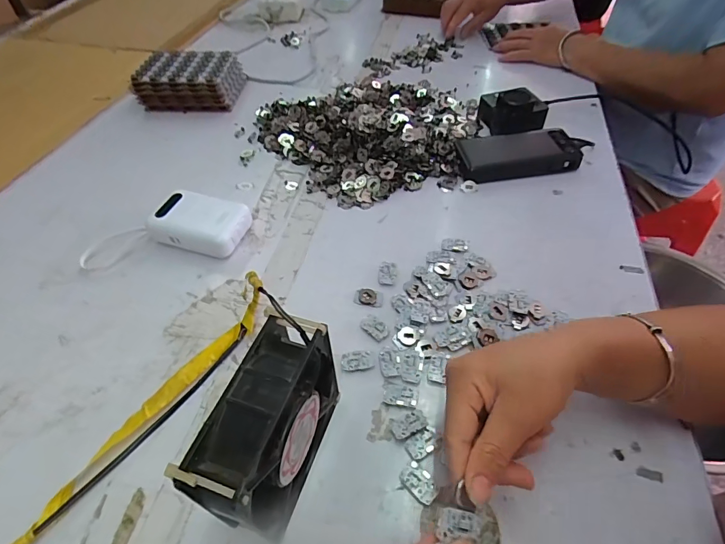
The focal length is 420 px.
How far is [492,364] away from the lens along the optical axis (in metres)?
0.279

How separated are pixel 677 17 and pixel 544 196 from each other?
43.7 cm

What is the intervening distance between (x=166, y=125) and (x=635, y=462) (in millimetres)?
738

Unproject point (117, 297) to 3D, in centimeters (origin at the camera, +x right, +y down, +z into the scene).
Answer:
(-26.1, 2.7, 44.4)

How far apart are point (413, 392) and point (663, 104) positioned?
643 mm

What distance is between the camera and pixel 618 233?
488mm

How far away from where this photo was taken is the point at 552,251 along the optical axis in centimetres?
47.4

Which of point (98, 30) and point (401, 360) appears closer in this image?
point (401, 360)

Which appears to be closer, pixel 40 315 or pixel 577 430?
pixel 577 430

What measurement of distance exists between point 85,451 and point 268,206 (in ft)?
1.053

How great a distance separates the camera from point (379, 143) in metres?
0.577

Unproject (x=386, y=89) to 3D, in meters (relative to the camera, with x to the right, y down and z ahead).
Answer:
(0.041, -0.312, 0.715)

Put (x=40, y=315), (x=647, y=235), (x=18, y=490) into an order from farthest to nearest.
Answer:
(x=647, y=235), (x=40, y=315), (x=18, y=490)

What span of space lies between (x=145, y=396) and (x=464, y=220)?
38.4cm

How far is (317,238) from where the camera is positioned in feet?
1.616

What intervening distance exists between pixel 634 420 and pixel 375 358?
219mm

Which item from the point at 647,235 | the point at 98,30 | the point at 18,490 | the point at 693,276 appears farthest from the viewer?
the point at 98,30

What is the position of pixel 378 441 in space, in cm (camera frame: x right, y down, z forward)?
(1.3, 13.9, 34.3)

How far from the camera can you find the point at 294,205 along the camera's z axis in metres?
0.535

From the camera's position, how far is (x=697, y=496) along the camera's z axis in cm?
30.6

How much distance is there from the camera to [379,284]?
0.442 metres

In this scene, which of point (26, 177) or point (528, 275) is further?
point (26, 177)

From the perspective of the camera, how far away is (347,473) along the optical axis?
327 mm
